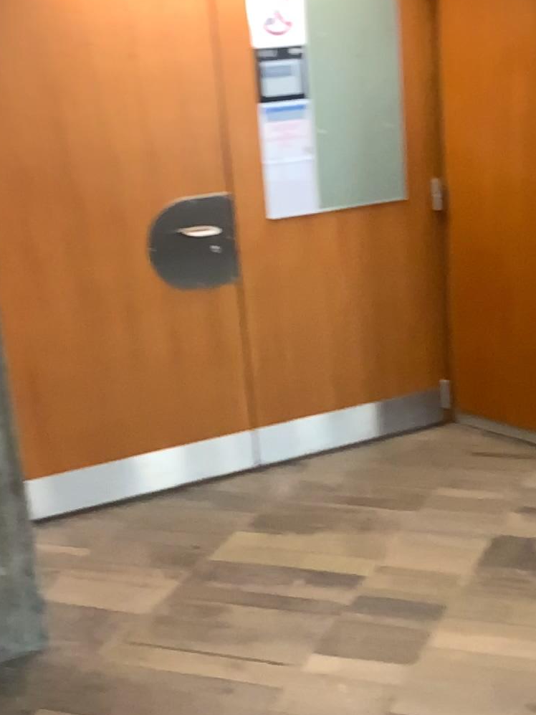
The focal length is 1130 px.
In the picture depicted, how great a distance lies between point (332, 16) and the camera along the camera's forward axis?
449 cm

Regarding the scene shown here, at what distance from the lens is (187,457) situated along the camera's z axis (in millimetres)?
4600

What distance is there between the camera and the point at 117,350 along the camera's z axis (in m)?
4.40

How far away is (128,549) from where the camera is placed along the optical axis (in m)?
4.00

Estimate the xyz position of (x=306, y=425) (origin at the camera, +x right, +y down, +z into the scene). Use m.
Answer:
(0.16, 0.29, 4.81)

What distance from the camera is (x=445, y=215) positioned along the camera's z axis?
4800 millimetres

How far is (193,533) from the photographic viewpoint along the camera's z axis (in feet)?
13.5

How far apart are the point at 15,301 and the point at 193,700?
179 centimetres

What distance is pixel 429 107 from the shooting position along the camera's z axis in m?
4.75

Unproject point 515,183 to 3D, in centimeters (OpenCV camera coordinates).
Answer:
(97, -68, 443)

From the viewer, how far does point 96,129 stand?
4181mm

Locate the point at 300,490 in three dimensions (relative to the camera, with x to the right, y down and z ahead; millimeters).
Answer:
(128, 521, 4435)

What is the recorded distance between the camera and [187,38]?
426 cm
